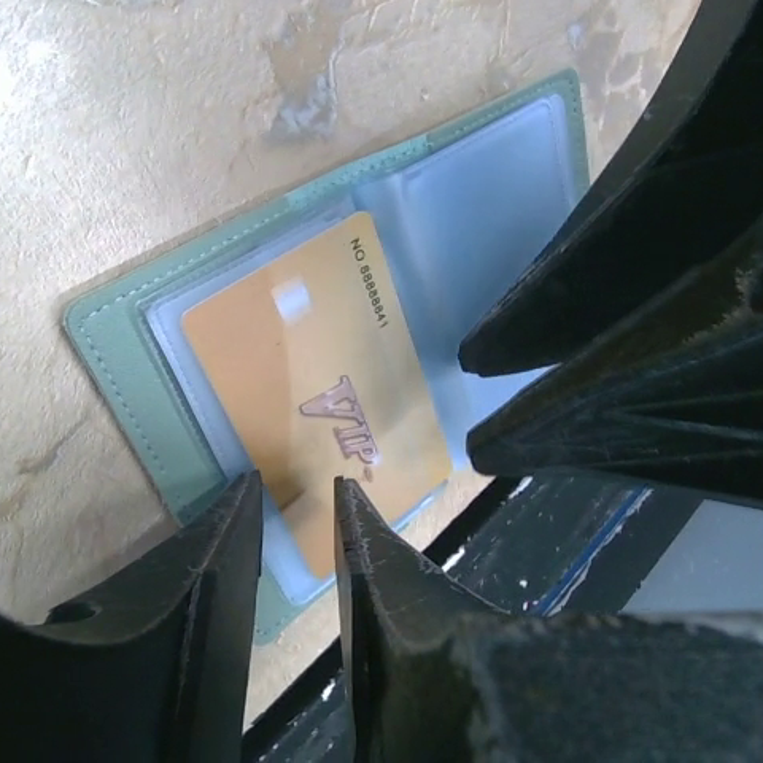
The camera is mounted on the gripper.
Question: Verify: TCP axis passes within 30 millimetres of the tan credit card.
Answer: yes

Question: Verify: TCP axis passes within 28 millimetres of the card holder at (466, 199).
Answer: no

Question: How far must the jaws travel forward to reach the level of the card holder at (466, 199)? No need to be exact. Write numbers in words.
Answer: seventy-five millimetres

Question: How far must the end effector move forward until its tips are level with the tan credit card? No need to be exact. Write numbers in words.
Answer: thirty millimetres

